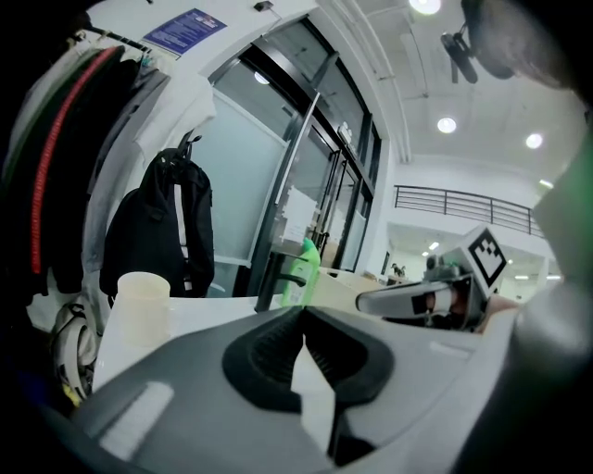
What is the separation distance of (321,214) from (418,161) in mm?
4483

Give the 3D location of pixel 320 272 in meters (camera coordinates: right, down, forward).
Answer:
(0.067, 0.120, 0.456)

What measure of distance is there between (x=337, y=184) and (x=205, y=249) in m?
1.913

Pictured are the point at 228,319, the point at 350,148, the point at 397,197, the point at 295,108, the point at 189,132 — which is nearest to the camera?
the point at 228,319

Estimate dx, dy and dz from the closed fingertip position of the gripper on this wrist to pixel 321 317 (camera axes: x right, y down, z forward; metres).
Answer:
(0.007, 0.001, -0.024)

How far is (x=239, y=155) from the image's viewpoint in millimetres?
981

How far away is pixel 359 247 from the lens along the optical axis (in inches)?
122.47

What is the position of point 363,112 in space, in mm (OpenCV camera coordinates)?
(1586, -3122, 2628)

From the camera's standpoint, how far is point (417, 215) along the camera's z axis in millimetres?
3301

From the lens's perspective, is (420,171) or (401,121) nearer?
(401,121)

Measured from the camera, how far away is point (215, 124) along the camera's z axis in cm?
77.5

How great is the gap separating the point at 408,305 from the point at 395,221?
444.1 centimetres

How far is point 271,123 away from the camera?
111.6cm

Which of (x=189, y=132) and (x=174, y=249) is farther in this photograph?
(x=189, y=132)

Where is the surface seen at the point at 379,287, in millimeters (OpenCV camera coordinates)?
(312, 201, 492)

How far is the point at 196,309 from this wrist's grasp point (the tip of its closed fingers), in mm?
299

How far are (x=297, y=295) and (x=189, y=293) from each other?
37.2 centimetres

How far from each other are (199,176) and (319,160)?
5.014 ft

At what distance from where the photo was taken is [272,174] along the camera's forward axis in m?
1.245

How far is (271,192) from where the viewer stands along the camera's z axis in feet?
4.052

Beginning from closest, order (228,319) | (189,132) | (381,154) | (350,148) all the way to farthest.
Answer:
(228,319), (189,132), (350,148), (381,154)

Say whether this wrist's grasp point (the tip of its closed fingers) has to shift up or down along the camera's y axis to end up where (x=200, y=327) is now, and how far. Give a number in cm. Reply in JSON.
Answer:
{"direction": "down", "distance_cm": 12.7}

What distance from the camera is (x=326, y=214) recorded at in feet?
6.091

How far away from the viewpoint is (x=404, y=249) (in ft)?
14.143

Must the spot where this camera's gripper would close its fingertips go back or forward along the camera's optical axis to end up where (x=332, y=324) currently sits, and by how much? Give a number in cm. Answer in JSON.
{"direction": "back", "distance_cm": 3.6}

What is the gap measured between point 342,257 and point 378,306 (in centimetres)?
237.9
